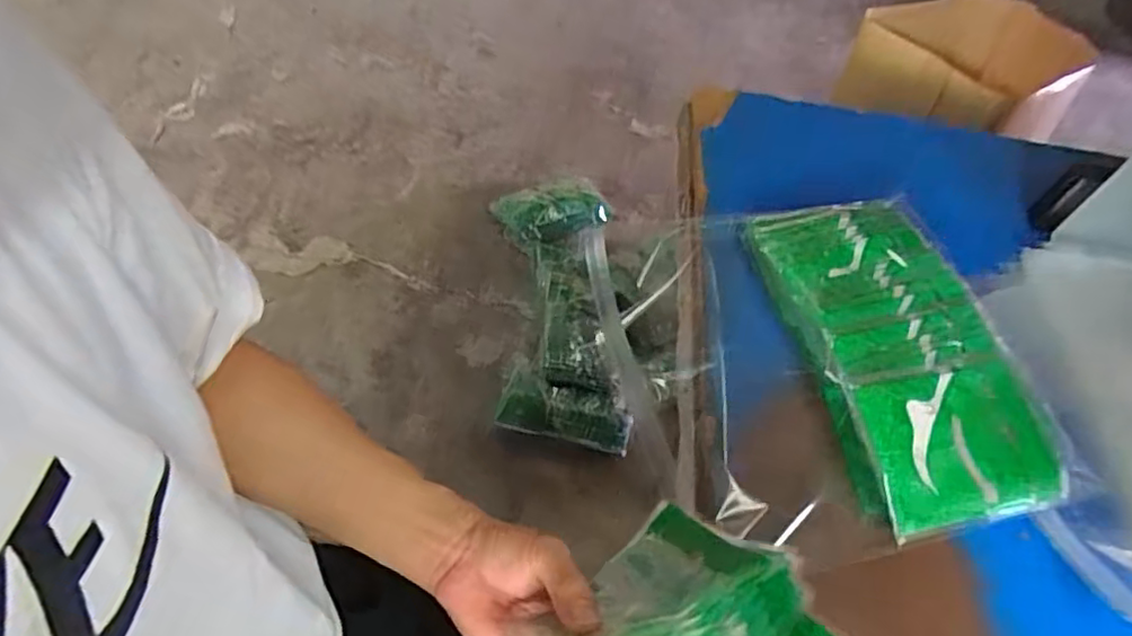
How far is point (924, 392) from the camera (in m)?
0.49
